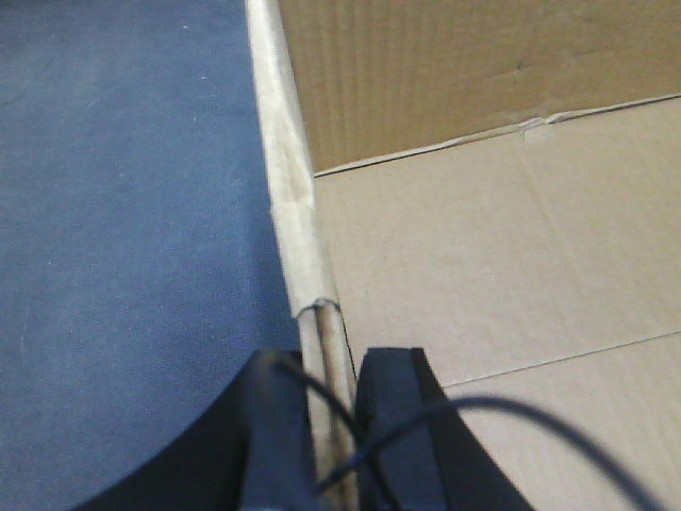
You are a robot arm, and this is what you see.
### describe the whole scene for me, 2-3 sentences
The view looks down over the edge of an open cardboard box, with its brown interior on the right and a dark blue surface on the left. Dark gripper fingers sit at the bottom, on either side of the box's edge, with a blurry dark cable in front. No items are visible in the part of the box that shows.

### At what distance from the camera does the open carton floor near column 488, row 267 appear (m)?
0.302 m.

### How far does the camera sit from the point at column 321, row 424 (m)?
0.092 m.

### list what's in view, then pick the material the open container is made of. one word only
Cardboard

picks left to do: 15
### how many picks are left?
15 picks

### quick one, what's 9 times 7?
63

